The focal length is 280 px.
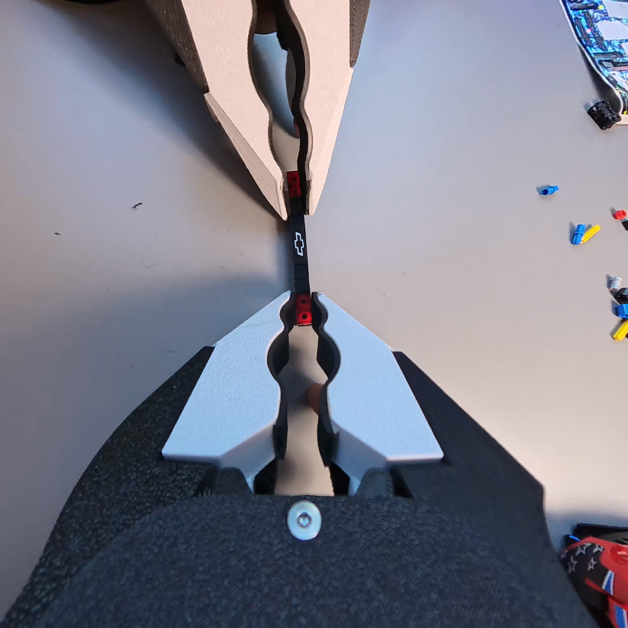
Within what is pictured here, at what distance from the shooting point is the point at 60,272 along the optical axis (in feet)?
0.432

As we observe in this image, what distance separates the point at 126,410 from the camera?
0.417 ft

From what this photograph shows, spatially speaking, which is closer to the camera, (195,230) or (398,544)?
(398,544)

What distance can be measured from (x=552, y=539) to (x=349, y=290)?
7.45 inches

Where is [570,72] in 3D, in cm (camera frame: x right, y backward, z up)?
(22.8, -26.5, 21.4)

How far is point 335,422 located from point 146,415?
48 mm

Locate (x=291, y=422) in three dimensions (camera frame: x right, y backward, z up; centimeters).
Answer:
(-1.1, -14.5, -5.6)

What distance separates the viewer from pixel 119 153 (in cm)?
15.0

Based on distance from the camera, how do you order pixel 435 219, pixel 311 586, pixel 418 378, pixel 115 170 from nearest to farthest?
pixel 311 586
pixel 418 378
pixel 115 170
pixel 435 219

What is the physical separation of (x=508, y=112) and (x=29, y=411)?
1.183 ft

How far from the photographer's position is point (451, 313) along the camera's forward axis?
18.3 centimetres

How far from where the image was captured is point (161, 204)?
0.150 meters

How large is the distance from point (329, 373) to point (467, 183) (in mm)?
186

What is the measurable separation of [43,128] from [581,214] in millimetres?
358

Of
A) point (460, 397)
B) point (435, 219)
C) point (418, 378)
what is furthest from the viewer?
point (435, 219)

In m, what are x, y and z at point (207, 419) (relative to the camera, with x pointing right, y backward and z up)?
(-0.027, -0.070, -0.027)

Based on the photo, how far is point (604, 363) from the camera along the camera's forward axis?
0.677ft

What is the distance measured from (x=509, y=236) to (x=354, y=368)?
0.620 ft

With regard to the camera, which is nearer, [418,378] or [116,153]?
[418,378]

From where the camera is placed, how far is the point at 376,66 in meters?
0.208

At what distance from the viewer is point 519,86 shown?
244 millimetres

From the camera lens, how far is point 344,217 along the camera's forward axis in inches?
6.98

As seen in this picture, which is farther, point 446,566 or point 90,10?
point 90,10
